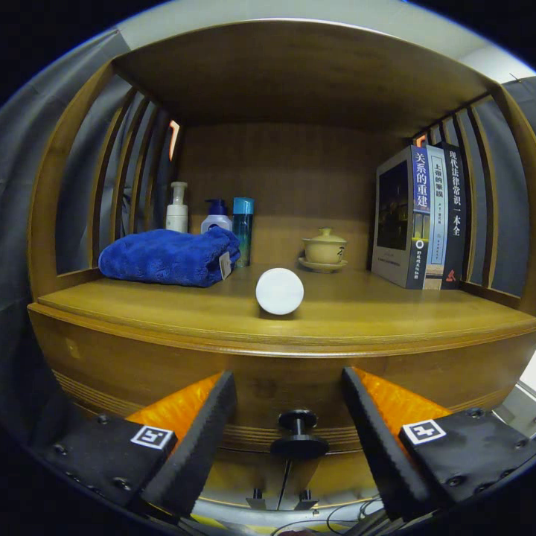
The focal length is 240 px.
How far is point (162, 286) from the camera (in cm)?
27.8
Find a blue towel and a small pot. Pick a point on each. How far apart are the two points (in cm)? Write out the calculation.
Blue towel: at (161, 255), depth ≈ 29.6 cm
Small pot: at (323, 246), depth ≈ 45.8 cm
Offset in the image plane ≈ 23.9 cm
Depth offset = 45.8 − 29.6 = 16.2 cm
Straight-line distance = √(offset in the image plane² + depth offset²) = √(23.9² + 16.2²) = 28.9 cm
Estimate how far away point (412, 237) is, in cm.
33.0
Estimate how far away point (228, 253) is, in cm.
38.7
